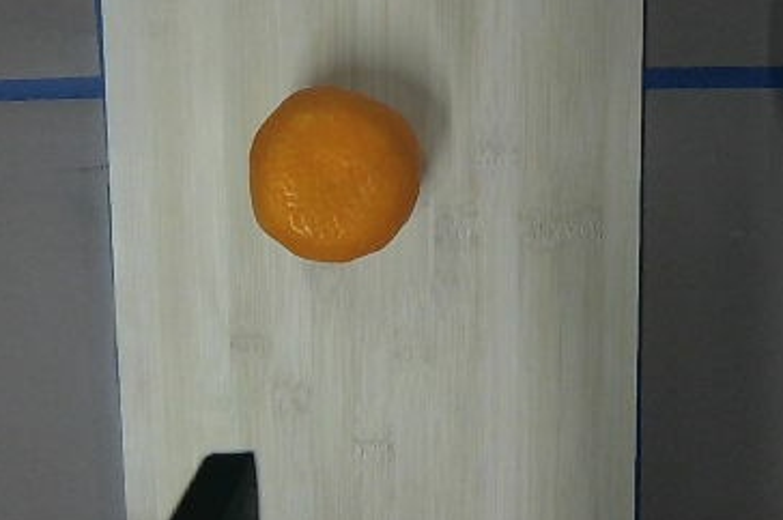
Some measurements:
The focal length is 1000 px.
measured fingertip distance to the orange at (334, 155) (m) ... 0.240
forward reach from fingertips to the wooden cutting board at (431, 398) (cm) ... 29.4
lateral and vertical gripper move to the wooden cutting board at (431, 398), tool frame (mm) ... left 36; down 105
